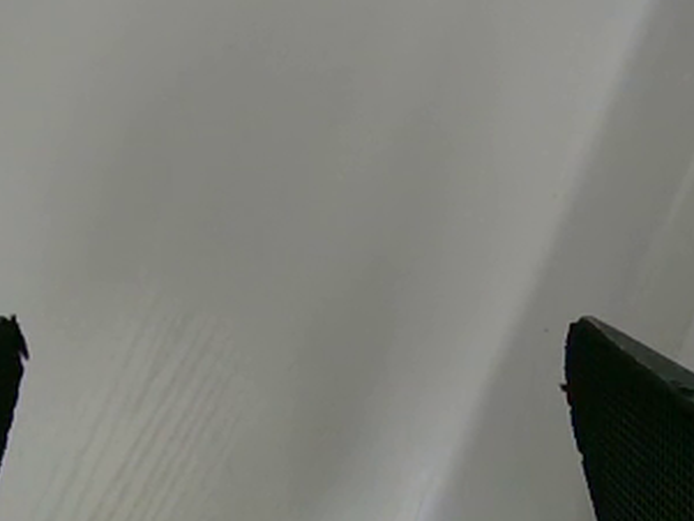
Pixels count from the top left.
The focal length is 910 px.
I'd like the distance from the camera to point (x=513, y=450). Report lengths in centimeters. 35.5 centimeters
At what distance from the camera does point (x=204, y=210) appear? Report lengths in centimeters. 36.9 centimeters
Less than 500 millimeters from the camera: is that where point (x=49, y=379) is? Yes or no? yes
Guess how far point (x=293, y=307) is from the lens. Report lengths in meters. 0.363 meters
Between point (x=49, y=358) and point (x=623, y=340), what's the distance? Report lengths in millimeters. 274 millimeters
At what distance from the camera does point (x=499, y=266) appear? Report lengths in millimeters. 367 millimeters
